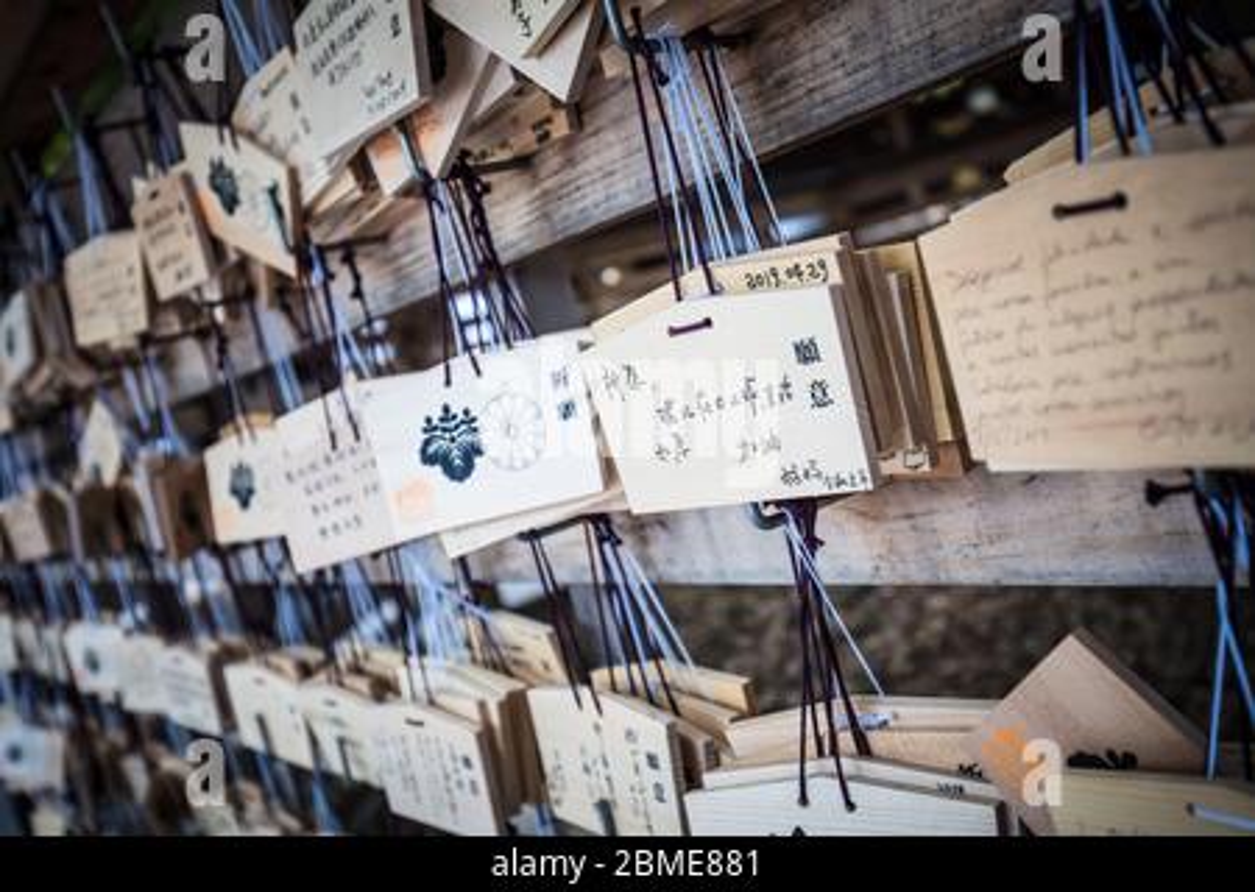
Taking its longest dimension, the pale wooden tag at (832, 809) measures about 12.5 cm.
For the blue hanging cord at (829, 603), the width is 0.3 cm.
From the viewpoint of this photo, the pale wooden tag at (832, 809) is 68.3 cm away.
From the viewpoint of this photo, the knotted string at (561, 625) is 91.6 cm away.
